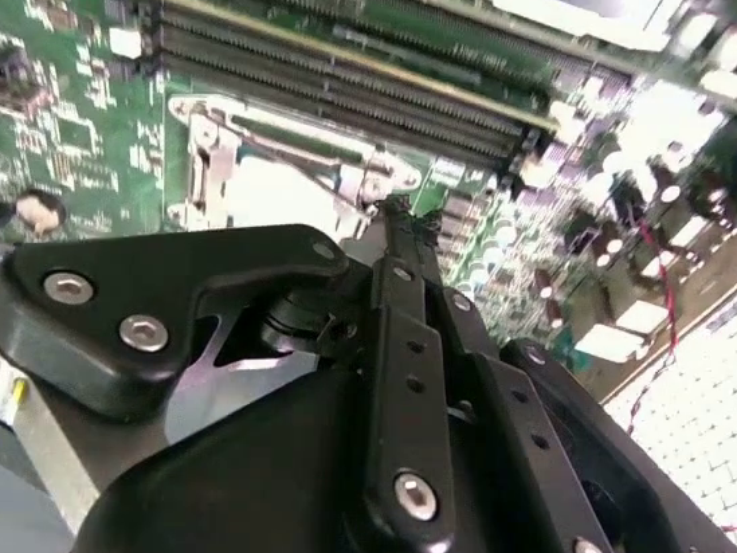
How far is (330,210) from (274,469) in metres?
0.165

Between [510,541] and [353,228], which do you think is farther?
[353,228]

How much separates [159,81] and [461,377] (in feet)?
0.541

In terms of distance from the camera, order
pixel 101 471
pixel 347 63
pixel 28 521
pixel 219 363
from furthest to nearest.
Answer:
1. pixel 28 521
2. pixel 347 63
3. pixel 219 363
4. pixel 101 471

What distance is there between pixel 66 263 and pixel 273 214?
6.06 inches

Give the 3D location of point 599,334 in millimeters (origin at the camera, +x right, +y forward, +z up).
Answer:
(95, 222, -24)

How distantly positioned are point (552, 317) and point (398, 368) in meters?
0.182

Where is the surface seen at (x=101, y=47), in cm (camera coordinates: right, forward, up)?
(-9.8, 19.1, 8.4)

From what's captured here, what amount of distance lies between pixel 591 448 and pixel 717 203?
0.450 feet

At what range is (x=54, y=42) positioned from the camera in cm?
19.2

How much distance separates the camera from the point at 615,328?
21.9cm

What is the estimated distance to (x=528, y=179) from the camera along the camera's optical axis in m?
0.187

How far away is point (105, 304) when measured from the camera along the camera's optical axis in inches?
2.84

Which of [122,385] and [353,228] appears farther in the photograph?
[353,228]

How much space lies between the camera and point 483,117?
18.8 cm

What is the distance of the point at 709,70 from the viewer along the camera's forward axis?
0.356ft

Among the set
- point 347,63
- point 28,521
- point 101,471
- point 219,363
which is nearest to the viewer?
point 101,471

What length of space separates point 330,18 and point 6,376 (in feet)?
0.477

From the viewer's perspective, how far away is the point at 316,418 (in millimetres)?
77

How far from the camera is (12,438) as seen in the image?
77mm

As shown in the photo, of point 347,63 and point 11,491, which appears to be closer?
point 347,63

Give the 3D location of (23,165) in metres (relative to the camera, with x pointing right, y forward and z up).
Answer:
(-0.157, 0.236, 0.050)

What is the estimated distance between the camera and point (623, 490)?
9.3 cm
